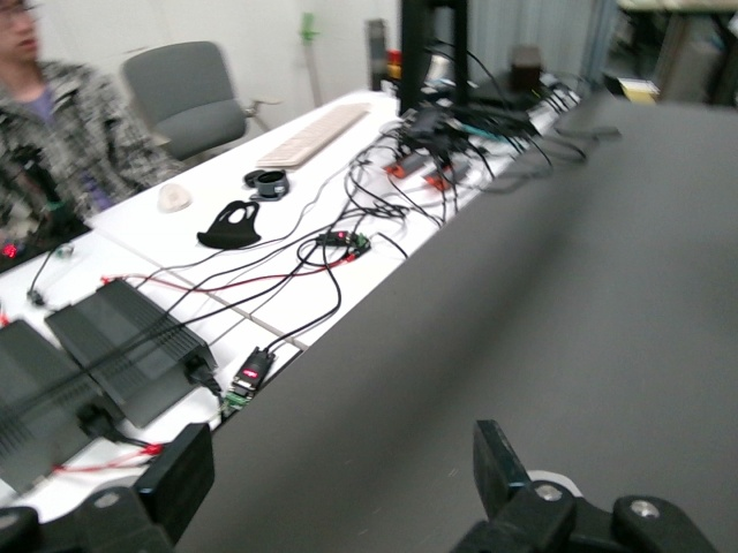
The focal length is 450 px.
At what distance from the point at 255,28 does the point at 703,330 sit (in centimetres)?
237.4

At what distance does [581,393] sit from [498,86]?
38.64 inches

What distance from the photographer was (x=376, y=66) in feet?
4.852

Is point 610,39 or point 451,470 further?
point 610,39

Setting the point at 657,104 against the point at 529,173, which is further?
the point at 657,104

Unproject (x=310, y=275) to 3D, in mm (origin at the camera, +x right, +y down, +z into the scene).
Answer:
(-103, -9, 744)

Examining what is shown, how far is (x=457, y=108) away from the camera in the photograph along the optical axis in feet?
3.393

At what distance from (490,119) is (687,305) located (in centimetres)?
62.0

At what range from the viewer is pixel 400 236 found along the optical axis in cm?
80.8

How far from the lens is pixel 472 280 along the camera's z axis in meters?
0.688

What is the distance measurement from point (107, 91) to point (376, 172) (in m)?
0.913

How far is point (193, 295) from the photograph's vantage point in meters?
0.728

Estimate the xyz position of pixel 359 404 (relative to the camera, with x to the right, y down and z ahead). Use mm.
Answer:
(-16, 147, 531)

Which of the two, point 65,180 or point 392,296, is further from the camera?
point 65,180

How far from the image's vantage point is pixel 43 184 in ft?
2.806

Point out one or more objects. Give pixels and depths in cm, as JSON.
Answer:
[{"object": "seated person", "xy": [58, 127], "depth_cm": 128.0}]

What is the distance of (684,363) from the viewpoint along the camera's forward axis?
53.5 centimetres

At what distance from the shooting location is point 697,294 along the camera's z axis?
0.622 metres
